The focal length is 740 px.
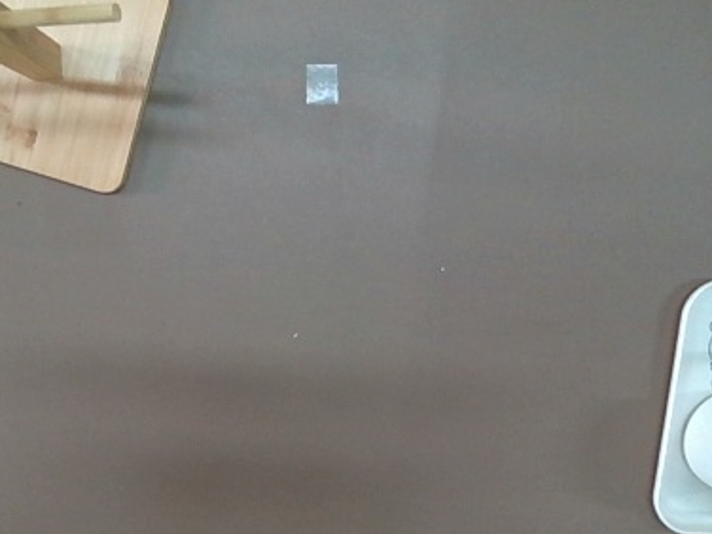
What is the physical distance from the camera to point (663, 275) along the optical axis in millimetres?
612

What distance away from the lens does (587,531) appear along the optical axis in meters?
0.62

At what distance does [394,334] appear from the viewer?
0.59m

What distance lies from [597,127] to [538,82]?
0.192 feet

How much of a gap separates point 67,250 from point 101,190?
0.06m

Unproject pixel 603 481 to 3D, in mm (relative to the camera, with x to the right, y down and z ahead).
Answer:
(208, 182, 621)

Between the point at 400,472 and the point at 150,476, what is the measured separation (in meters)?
0.21

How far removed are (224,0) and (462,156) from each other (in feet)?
0.71

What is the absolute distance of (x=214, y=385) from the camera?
0.58 meters

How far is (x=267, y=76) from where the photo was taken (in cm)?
57.1

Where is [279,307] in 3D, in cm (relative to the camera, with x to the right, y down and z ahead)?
(-6.2, 3.3, 58.4)

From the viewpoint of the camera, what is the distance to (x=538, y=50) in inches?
23.21

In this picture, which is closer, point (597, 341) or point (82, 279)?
point (82, 279)

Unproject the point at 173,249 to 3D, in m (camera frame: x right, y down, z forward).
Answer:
(-0.144, -0.014, 0.572)

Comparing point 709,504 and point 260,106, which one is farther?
point 709,504

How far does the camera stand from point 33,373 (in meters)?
0.57

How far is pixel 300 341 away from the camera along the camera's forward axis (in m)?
0.59

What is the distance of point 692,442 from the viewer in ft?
2.00

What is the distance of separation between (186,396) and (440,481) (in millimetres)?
223

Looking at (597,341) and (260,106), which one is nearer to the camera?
(260,106)

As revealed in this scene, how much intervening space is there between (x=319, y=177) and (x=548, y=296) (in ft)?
0.68
